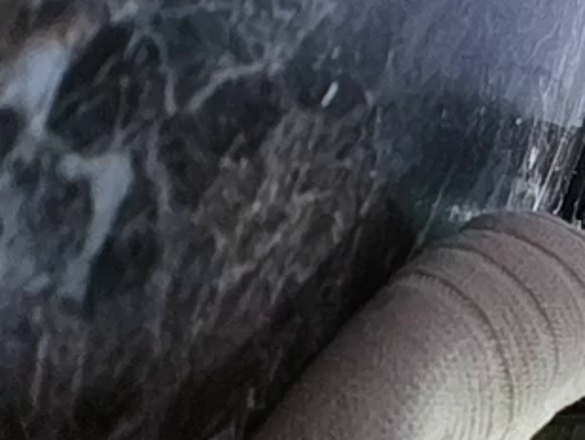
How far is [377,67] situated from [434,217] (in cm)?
5.8

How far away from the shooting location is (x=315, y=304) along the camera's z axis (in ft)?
0.306

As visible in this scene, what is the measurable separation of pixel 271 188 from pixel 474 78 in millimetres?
78

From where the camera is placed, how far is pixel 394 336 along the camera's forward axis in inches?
3.66

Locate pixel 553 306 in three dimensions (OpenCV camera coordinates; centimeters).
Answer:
(4.4, 1.6, 10.5)

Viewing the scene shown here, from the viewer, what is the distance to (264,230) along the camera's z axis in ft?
0.239

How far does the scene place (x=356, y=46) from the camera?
0.256ft

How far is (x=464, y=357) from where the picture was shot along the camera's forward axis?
0.094m

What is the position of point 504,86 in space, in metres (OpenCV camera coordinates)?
(0.055, -0.035, 0.161)

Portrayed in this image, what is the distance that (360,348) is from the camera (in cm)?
9.2

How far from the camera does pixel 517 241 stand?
0.381 ft

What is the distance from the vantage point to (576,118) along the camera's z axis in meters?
0.392

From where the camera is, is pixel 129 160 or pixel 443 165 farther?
pixel 443 165

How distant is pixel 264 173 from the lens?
6.9cm

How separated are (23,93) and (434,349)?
0.070m

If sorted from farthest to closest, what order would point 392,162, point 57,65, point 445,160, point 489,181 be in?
point 489,181, point 445,160, point 392,162, point 57,65

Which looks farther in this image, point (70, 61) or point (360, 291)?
point (360, 291)

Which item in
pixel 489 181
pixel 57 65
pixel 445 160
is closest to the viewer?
pixel 57 65

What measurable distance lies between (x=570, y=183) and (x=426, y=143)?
17.26 inches

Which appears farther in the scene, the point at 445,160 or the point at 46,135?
the point at 445,160

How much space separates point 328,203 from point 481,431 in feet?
0.149

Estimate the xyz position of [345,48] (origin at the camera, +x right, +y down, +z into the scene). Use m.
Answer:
(0.006, -0.020, 0.076)

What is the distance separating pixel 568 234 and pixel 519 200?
0.135 m
